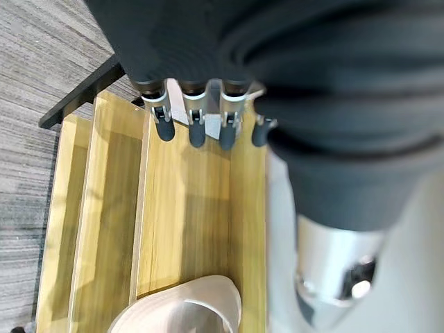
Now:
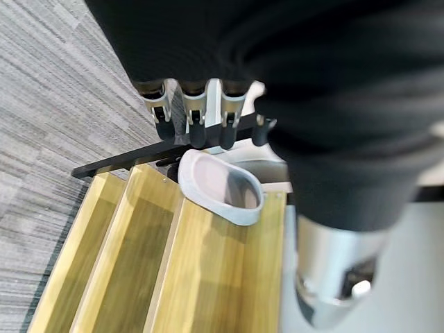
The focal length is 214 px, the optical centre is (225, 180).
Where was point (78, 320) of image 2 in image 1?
[78, 255]
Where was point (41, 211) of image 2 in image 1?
[19, 169]
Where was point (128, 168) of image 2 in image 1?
[92, 101]
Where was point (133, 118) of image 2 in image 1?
[92, 51]
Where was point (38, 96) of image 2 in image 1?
out of view
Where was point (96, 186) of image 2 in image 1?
[67, 132]
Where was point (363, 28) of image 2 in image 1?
on the gripper
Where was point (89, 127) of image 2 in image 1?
[44, 68]
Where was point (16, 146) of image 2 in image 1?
out of view
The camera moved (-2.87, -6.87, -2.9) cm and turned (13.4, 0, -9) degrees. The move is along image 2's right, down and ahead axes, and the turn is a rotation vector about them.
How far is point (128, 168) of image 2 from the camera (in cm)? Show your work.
Same point in image 1: (92, 101)
Lens distortion: small
Corrected for the turn = (92, 101) rotated by (-13.4, 0, 9) degrees = (110, 136)
Disparity in y = 136 - 168 = -32 px
Pixels from centre = 136 - 180 = -44 px
Depth = (focal length · move down - pixels from centre · move ahead) / disparity = (214 · (-6.87) - (-44) · (-2.9)) / (-32) = (-1470.18 - 127.6) / (-32) = -1597.78 / (-32) = 49.9 cm
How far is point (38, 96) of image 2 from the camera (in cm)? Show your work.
Same point in image 1: out of view, so can't triangulate
Depth by eye ≈ 56.7 cm
